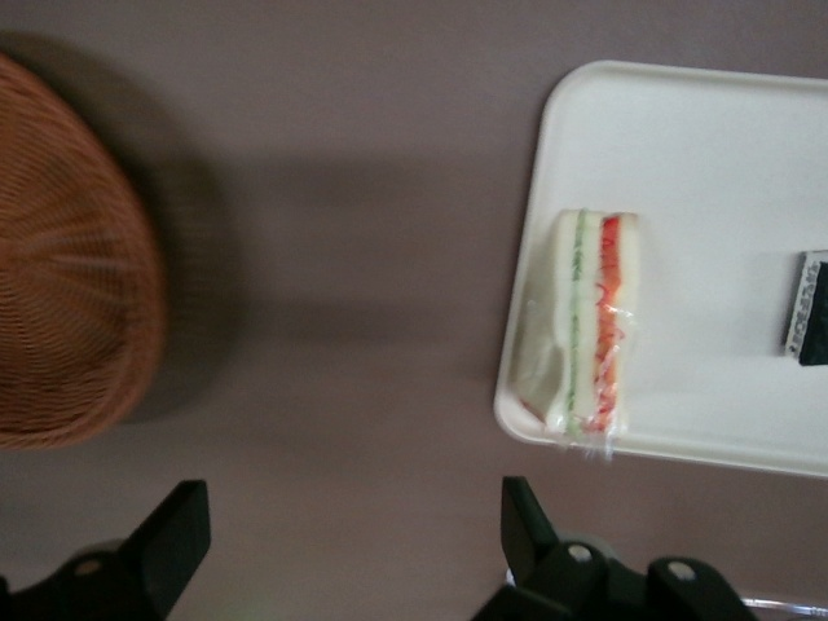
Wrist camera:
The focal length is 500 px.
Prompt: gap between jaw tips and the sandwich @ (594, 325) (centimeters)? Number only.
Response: 17.4

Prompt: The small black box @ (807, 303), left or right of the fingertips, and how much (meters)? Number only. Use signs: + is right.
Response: 0.267

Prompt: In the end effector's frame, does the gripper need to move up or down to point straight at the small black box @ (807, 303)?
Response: up

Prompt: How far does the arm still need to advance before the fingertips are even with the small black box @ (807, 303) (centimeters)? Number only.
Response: 16.7

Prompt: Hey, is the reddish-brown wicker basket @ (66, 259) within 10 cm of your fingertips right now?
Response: No.

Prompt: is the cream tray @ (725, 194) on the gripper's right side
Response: Yes.

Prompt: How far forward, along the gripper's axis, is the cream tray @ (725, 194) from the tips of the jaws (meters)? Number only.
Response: 0.171

